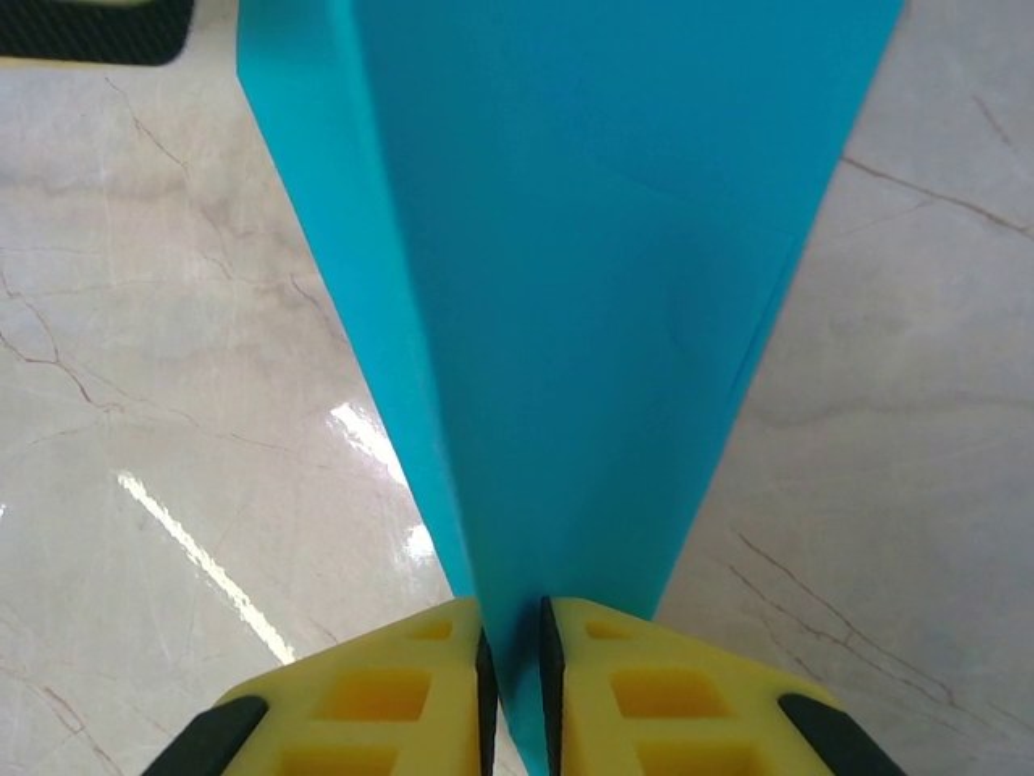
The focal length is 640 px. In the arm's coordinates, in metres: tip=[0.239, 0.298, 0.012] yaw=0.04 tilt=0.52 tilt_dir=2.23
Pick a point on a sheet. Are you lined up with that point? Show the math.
Sheet: pixel (598, 275)
Where the gripper would land: (519, 629)
Gap right in the image ~ 0.012 m
Gap up in the image ~ 0.051 m
Image right, in the arm's axes = (cos(yaw), sin(yaw)) = (cos(0.04), sin(0.04)) = (0.999, 0.040)
Image up, in the arm's axes = (-sin(yaw), cos(yaw)) = (-0.040, 0.999)
Move = gap right * image right + gap up * image up = 0.012 * (0.999, 0.040) + 0.051 * (-0.040, 0.999) = (0.010, 0.051) m
Goal = tip + move = (0.239, 0.298) + (0.010, 0.051) = (0.249, 0.349) m
Length of the move = sqrt(0.010**2 + 0.051**2) = 0.052 m
Lined up (within 0.02 m)? 0.052 >= 0.02, so no
